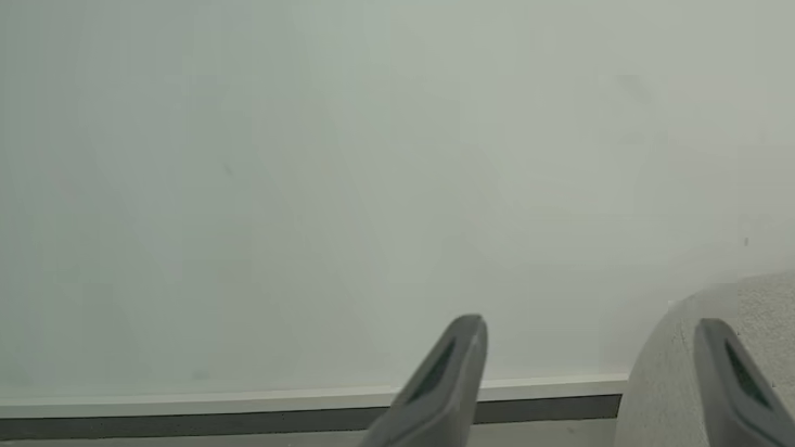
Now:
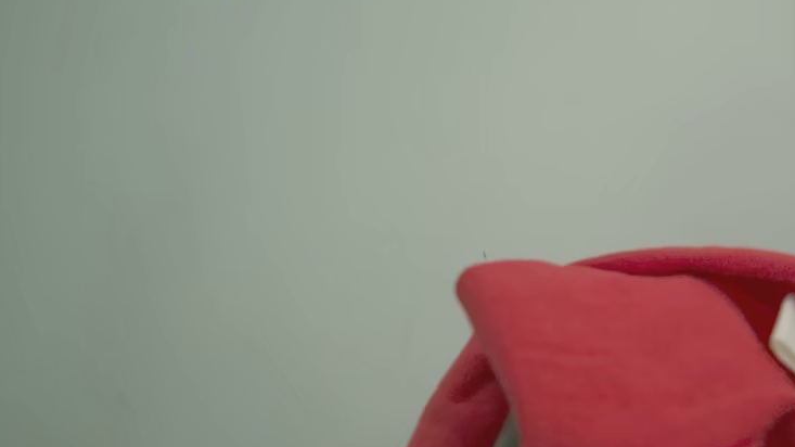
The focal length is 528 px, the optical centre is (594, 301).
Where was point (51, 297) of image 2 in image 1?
[85, 31]
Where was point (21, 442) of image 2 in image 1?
[122, 215]
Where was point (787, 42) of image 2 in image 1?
out of view
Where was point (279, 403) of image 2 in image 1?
[380, 139]
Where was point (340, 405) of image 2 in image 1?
[452, 136]
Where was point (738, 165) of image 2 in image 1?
out of view
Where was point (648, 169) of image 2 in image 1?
out of view
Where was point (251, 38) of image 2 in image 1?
out of view
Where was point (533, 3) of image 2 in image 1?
out of view
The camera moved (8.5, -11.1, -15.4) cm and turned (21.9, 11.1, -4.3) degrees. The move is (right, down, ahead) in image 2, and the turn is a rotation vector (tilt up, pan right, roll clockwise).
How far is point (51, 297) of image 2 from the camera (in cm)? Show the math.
Match in image 1: (85, 31)
Lens distortion: too large to triangulate
Depth ~ 59.1 cm
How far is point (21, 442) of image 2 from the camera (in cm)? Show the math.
Match in image 1: (122, 215)
Lens distortion: too large to triangulate
Depth ~ 60.5 cm
